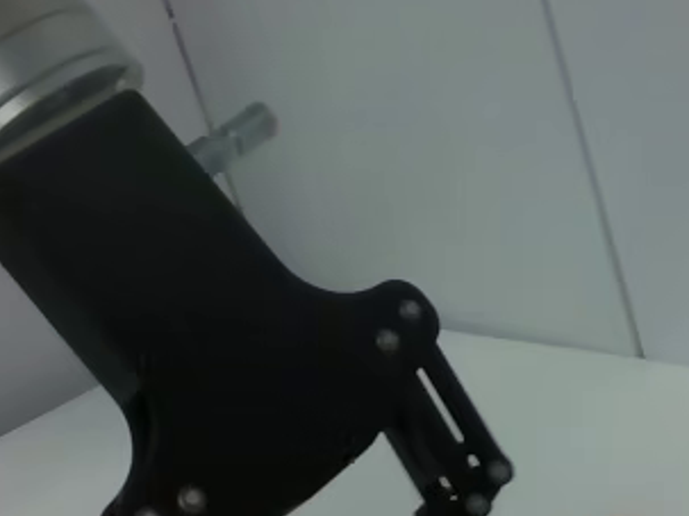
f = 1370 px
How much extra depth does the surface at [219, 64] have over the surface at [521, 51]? 0.299 m.
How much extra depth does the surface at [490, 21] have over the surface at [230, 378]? 0.452 m.
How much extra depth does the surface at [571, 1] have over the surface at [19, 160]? 0.392 m.
